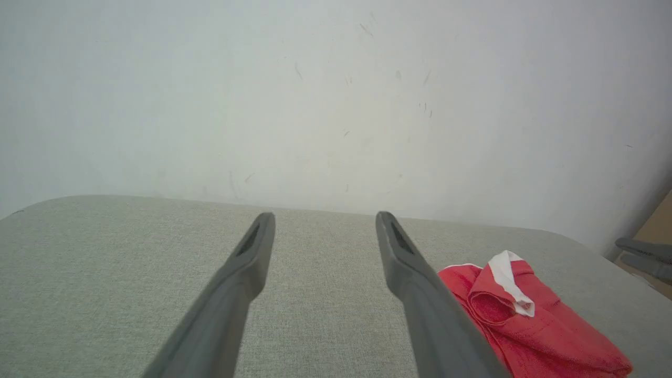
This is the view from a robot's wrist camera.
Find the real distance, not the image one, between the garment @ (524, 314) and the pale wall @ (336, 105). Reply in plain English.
Roughly 0.458 m in a straight line.
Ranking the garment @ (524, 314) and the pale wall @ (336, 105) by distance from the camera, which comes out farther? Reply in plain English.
The pale wall is the farther one.
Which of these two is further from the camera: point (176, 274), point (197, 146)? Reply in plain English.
point (197, 146)
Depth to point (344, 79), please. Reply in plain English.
Point (344, 79) sits about 0.509 m away.
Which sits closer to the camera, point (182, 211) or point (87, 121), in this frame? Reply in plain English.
Point (182, 211) is in front.
